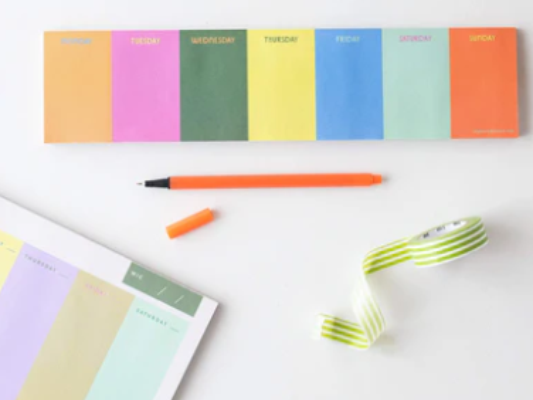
Judging from the image, how far is the orange pen cap at (190, 223) from the rainbow weekly notepad at (282, 84)? [cm] Answer in JSON.

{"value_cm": 11.3}

Estimate how far the green striped washi tape at (394, 256) lies from the surface at (244, 33) in the physical scene. [cm] Answer in JSON.

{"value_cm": 18.2}

Tell me the distance from the viewpoint to the rainbow weekly notepad at (282, 84). [cm] Answer in JSON.

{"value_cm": 71.6}

Depth reading at the orange pen cap? [cm] Answer in JSON.

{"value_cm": 70.8}

